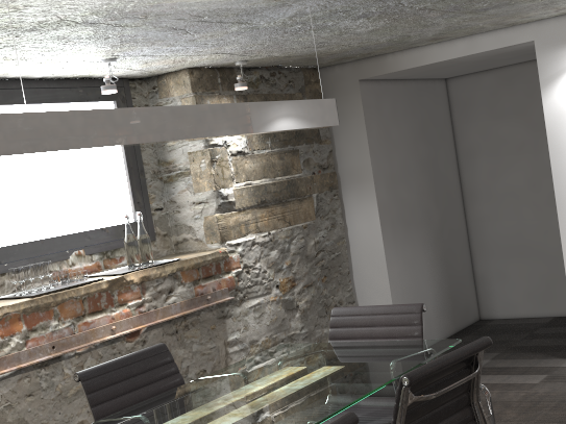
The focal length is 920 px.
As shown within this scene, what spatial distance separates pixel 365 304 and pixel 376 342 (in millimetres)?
2758

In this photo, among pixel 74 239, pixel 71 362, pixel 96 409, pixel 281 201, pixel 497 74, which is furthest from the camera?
pixel 497 74

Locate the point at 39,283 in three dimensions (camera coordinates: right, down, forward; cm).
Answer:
(-125, 37, 491)

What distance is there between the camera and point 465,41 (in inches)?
232

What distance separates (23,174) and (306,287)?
6.64 ft

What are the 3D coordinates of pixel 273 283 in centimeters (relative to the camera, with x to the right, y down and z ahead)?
(-6, 45, 585)

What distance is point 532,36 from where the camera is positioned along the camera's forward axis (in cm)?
562

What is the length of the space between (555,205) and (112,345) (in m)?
3.84

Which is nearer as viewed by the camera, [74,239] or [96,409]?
[96,409]

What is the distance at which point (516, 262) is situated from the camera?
7311 mm

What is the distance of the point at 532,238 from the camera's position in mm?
7207

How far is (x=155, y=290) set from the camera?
502 cm

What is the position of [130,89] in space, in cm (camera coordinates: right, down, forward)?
(-89, -72, 557)

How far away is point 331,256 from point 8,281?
92.9 inches

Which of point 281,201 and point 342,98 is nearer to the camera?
point 281,201

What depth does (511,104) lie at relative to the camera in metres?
7.17

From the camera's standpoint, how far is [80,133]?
108 inches

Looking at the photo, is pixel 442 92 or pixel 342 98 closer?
pixel 342 98

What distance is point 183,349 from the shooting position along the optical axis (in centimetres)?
518

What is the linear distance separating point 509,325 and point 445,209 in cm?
104

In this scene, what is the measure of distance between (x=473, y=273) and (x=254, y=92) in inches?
107

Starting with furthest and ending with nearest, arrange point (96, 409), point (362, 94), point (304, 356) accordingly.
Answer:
point (362, 94), point (304, 356), point (96, 409)

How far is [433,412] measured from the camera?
2.89m
